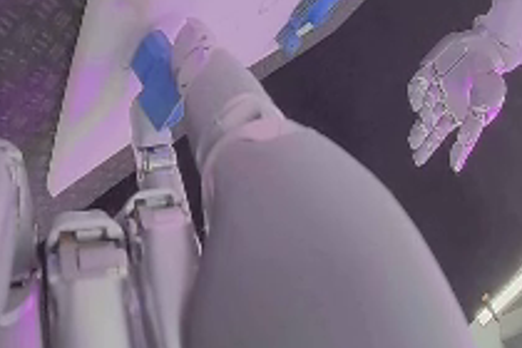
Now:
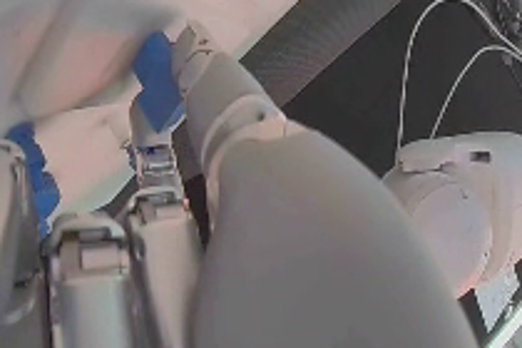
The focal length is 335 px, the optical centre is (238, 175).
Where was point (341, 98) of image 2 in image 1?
out of view
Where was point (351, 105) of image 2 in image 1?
out of view
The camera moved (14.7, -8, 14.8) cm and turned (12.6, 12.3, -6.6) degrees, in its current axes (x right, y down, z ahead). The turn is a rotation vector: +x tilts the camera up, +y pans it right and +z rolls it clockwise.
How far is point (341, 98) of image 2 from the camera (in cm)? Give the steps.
In image 1: out of view, so can't triangulate
Estimated depth ≈ 66.3 cm
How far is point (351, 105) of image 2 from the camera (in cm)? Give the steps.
In image 1: out of view, so can't triangulate
Estimated depth ≈ 66.4 cm
